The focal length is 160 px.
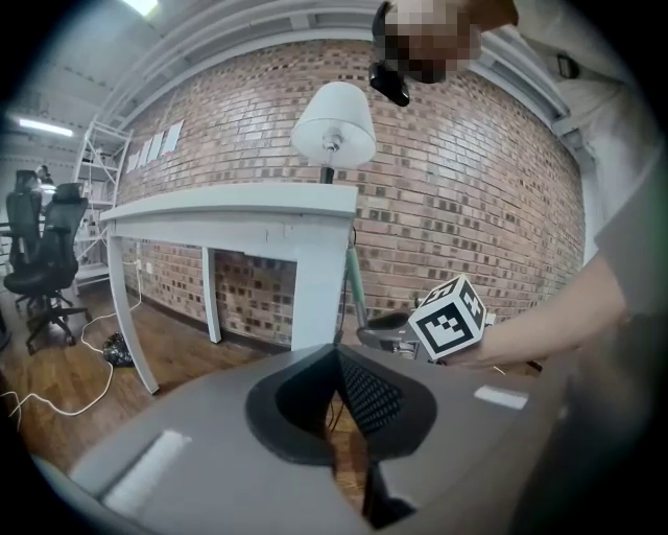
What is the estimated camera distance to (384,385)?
5.9 centimetres

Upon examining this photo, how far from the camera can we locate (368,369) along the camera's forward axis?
0.071 m

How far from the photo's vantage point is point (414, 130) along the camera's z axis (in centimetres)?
63.4

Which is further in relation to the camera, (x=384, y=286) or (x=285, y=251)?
(x=384, y=286)

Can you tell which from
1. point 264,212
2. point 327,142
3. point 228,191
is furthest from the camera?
point 327,142

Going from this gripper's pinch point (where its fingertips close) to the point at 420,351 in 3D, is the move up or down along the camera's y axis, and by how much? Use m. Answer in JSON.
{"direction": "down", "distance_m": 0.071}

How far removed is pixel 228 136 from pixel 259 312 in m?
1.112

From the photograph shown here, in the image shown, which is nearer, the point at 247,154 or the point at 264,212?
the point at 264,212

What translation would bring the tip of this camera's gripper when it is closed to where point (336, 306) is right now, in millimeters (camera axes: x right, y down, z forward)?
(-4, -10, 57)

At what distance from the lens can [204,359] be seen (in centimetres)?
66.6

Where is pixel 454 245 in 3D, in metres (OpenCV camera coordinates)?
(0.644, -0.116, 0.710)

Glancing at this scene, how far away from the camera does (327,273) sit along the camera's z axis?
0.162 m

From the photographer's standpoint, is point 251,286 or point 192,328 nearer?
point 251,286

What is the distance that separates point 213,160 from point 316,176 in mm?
700

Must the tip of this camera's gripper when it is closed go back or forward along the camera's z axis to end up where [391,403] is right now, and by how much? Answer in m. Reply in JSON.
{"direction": "back", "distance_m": 0.058}

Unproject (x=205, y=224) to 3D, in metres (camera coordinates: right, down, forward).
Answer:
(-0.170, -0.057, 0.172)

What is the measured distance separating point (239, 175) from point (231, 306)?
774 millimetres

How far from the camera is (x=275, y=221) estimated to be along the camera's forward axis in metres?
0.161

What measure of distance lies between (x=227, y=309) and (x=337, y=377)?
102.3 centimetres

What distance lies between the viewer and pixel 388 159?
2.214 ft

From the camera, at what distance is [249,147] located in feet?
2.322

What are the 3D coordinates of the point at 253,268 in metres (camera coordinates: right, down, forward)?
(-0.434, 0.006, 0.801)

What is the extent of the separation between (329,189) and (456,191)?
922 millimetres

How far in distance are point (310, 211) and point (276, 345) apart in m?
0.934

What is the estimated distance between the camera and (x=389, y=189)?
0.699m

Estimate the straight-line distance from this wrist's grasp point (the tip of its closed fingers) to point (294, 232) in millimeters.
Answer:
113

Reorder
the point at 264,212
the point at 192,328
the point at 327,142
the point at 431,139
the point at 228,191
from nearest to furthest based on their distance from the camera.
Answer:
1. the point at 228,191
2. the point at 264,212
3. the point at 327,142
4. the point at 431,139
5. the point at 192,328
